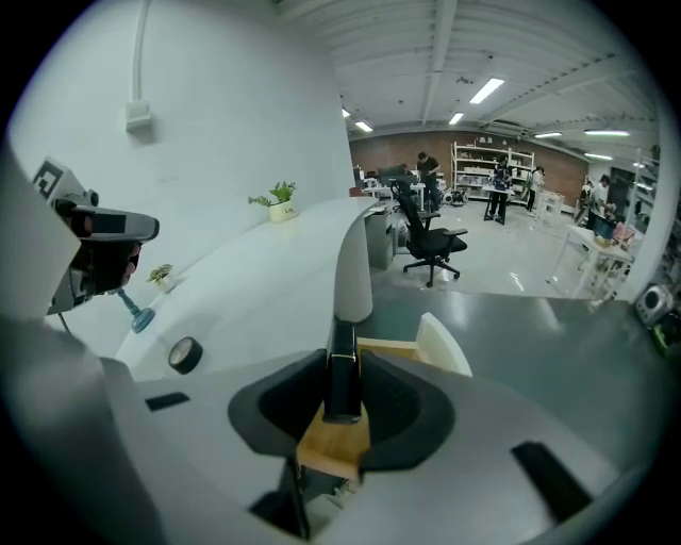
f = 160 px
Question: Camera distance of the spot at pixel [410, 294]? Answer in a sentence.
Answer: That's 127 cm.

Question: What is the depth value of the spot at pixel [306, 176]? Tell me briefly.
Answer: Roughly 104 cm from the viewpoint.

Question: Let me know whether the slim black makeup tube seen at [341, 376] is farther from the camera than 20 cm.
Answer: No.

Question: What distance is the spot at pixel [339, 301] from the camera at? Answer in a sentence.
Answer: It's roughly 94 cm from the lens.

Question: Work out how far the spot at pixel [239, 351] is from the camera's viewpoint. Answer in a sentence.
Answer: The depth is 16 cm.

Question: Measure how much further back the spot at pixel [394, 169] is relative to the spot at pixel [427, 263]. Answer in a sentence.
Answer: It's 135 cm farther away.

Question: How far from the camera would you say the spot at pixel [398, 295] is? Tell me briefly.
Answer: 128 cm from the camera.

